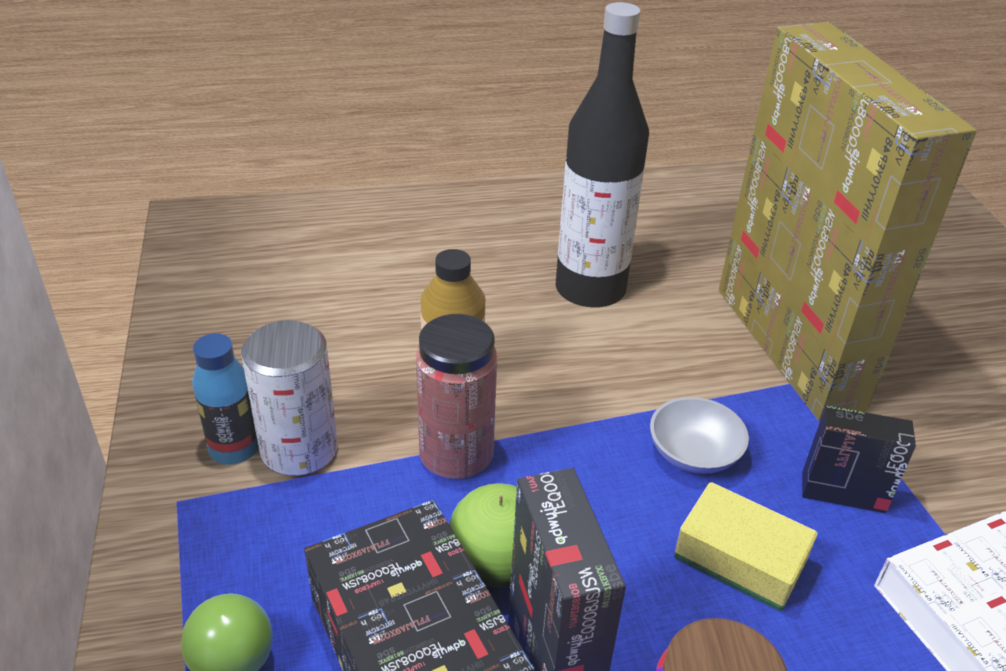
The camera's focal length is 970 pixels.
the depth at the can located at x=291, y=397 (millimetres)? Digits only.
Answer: 756
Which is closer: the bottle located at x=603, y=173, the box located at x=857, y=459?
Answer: box
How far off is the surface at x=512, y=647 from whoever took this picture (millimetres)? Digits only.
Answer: 630
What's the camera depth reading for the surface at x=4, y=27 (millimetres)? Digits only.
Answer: 3208
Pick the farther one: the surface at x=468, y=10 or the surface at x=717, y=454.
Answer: surface at x=468, y=10
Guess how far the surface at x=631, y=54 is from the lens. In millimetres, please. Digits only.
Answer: 857
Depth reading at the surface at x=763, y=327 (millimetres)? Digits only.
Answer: 956
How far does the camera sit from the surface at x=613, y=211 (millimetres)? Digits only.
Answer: 932
